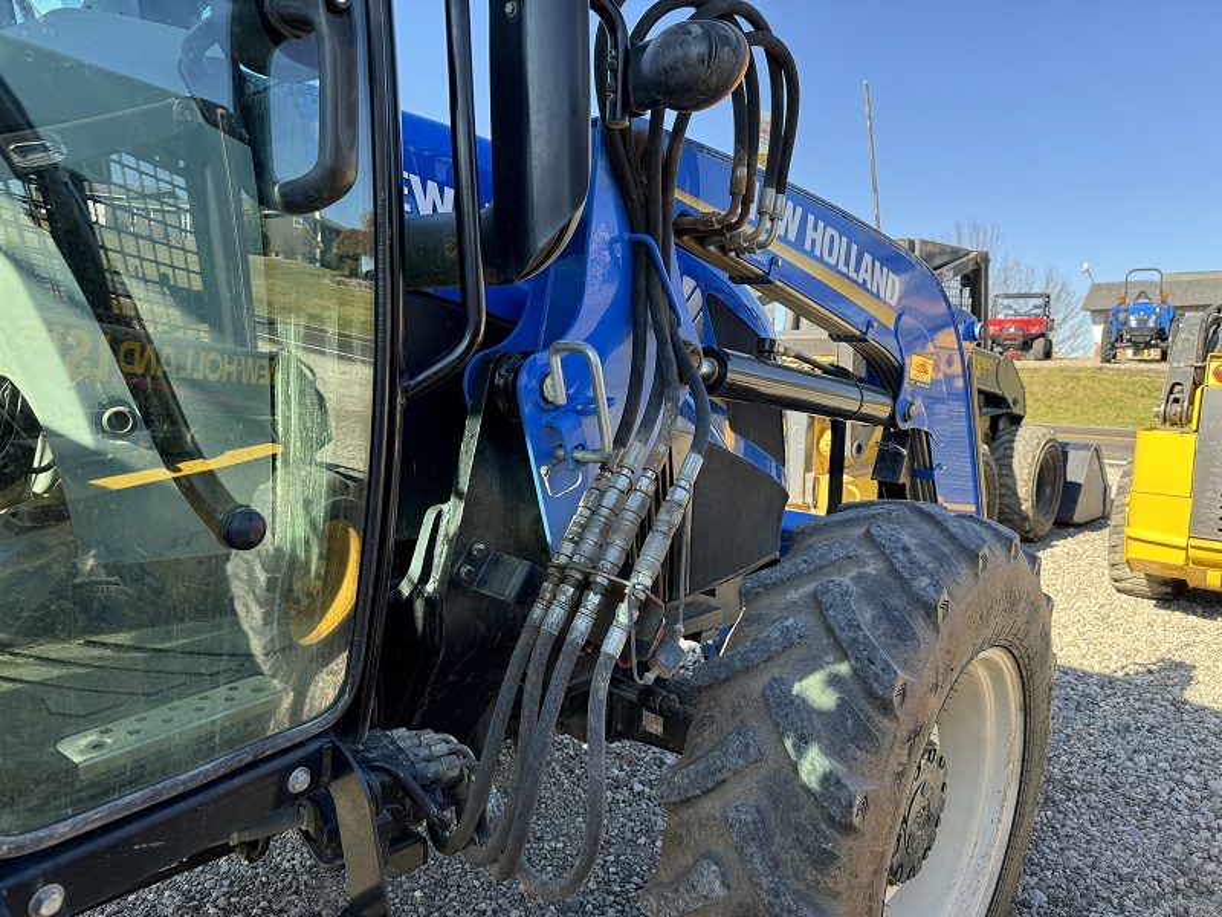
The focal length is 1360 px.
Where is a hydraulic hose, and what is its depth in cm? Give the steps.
Pixel: (591, 795)
Edges: (561, 899), (616, 651)
Apparent size = sqrt((616 - 561)**2 + (899 - 651)**2) = 254 px
Physical size ~ 35.9 cm
Depth = focal length * physical size / apparent size = 1360 * 35.9 / 254 = 192.2 cm
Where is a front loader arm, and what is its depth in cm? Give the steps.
Pixel: (862, 312)
Edges: (691, 141), (978, 508)
Apparent size = sqrt((978 - 691)**2 + (508 - 141)**2) = 466 px
Physical size ~ 108.9 cm
Depth = focal length * physical size / apparent size = 1360 * 108.9 / 466 = 317.8 cm
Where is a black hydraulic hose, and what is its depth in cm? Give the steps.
Pixel: (588, 557)
Edges: (509, 874), (662, 116)
Apparent size = sqrt((662 - 509)**2 + (874 - 116)**2) = 773 px
Physical size ~ 111.1 cm
Depth = focal length * physical size / apparent size = 1360 * 111.1 / 773 = 195.5 cm
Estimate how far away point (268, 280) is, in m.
1.767
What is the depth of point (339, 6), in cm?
171.4
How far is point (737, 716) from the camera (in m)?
2.034
